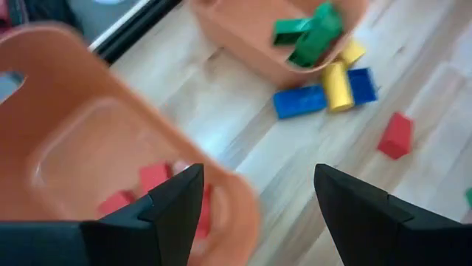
Prompt: Exchanging the small green block at x=289, y=28 with the red block at x=395, y=141, does the red block at x=395, y=141 travel toward the image's left or right side?
Response: Left.

Prompt: Sweeping across the image from its left edge, which of the red block at x=395, y=141 or the small green block at x=289, y=28 would the gripper draw level with first?
Response: The small green block.

Prompt: Which of the red block at x=395, y=141 or the small yellow block at x=352, y=52 leaves more empty space between itself and the bottom of the image?
Response: The small yellow block.

